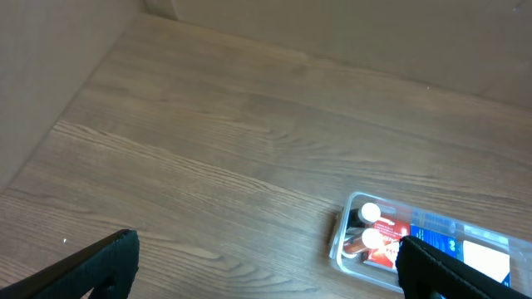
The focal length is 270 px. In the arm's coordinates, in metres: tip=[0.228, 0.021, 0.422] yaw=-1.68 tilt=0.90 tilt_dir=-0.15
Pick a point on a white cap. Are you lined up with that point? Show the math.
White cap: pixel (370, 211)
Where the gripper would land, going straight down: (253, 271)
Gap right in the image ~ 0.181 m
Gap up in the image ~ 0.084 m
Image right, in the arm's axes = (cos(yaw), sin(yaw)) = (cos(-1.68), sin(-1.68)) = (-0.109, -0.994)
Image up, in the arm's axes = (-sin(yaw), cos(yaw)) = (0.994, -0.109)
Move = gap right * image right + gap up * image up = 0.181 * (-0.109, -0.994) + 0.084 * (0.994, -0.109) = (0.064, -0.189) m
New position = tip + move = (0.228, 0.021) + (0.064, -0.189) = (0.292, -0.168) m
Distance to move = sqrt(0.064**2 + (-0.189)**2) = 0.200 m
Lined up (within 0.02 m)? 0.200 >= 0.02, so no
